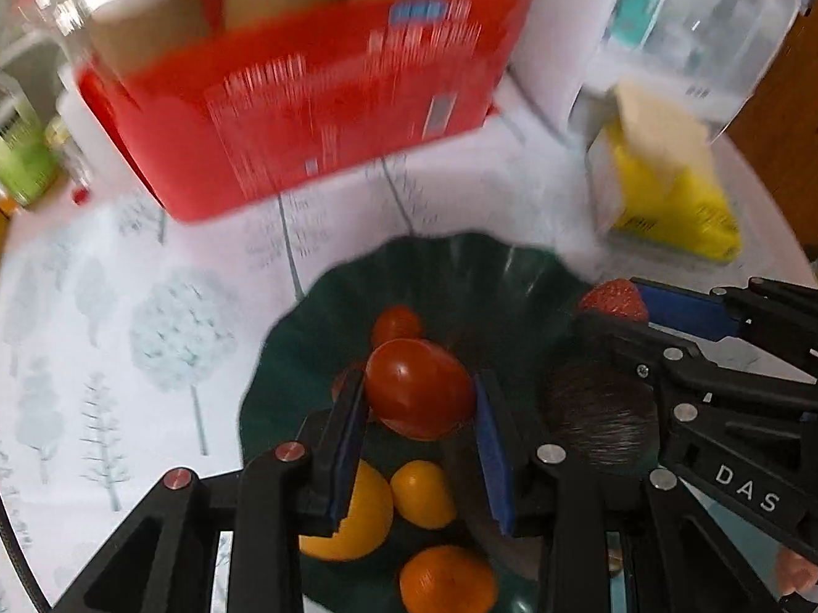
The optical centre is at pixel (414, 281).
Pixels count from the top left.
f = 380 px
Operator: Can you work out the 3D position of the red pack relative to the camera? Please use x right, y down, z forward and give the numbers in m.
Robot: -0.071, -0.116, 0.136
